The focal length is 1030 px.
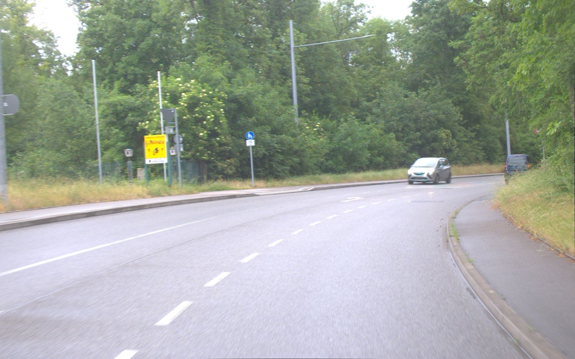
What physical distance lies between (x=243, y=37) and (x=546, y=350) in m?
59.7

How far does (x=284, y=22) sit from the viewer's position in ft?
256

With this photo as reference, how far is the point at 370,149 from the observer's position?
7765cm

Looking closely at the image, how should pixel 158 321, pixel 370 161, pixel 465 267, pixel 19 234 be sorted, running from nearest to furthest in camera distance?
1. pixel 158 321
2. pixel 465 267
3. pixel 19 234
4. pixel 370 161

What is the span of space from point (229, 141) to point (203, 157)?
1.75 m

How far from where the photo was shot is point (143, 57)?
66331 mm

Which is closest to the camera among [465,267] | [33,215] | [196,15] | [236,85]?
[465,267]

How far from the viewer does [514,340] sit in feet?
29.3

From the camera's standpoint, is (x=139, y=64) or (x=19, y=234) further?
(x=139, y=64)

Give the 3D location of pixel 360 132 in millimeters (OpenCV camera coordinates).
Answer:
(5797, -3341, 79202)

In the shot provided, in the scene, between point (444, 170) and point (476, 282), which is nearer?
point (476, 282)

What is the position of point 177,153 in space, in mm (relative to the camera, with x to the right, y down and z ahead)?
(-4589, -947, 43567)

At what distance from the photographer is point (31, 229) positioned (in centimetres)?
2155

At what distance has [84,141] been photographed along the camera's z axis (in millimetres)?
58733

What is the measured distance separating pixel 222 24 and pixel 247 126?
9.18 m

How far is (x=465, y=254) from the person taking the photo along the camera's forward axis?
15.8 metres

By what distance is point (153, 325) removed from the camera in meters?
9.38

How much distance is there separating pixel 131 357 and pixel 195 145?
150 feet

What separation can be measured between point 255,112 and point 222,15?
27.2 ft

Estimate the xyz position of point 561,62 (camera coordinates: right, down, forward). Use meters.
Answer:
(5.13, -2.09, 19.05)

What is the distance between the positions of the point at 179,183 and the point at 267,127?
615 inches

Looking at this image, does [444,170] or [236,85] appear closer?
[236,85]

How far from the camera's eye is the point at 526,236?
58.5ft
